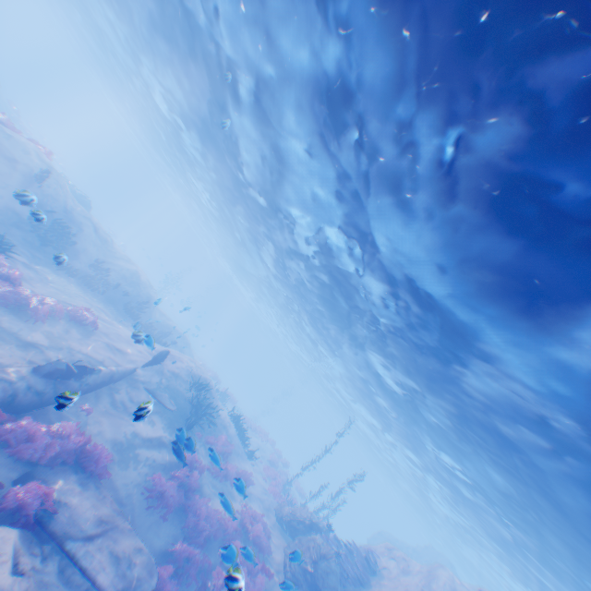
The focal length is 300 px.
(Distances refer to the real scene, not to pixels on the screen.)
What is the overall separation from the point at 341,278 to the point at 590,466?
12.0 metres

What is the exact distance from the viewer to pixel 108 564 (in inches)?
276

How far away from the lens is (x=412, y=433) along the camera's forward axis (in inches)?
933

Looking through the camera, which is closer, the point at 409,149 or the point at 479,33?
the point at 479,33

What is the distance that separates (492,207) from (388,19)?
481 cm

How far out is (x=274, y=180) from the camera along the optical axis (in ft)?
53.7

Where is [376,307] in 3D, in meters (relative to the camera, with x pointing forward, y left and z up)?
(15.48, -4.23, -0.65)

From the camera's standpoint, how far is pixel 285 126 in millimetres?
12297

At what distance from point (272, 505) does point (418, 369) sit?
12.3 metres

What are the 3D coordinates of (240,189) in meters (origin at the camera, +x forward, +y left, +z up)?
(22.41, 4.17, 8.02)

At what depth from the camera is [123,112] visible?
49.6 m

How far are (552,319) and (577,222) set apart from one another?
285 cm

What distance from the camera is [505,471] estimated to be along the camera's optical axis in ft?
47.8

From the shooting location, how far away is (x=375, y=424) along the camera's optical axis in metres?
33.3

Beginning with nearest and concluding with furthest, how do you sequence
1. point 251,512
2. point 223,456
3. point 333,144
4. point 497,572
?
point 333,144
point 251,512
point 223,456
point 497,572

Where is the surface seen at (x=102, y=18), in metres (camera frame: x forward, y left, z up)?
(25.20, 16.42, 23.67)

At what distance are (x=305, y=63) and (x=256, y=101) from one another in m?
4.42

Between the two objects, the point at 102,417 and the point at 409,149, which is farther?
the point at 102,417

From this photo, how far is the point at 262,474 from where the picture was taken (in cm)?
2217

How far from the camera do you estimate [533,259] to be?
703 cm

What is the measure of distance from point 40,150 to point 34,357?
13.7m

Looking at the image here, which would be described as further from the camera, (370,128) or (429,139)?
(370,128)

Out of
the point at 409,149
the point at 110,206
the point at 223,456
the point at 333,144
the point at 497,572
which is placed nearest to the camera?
the point at 409,149
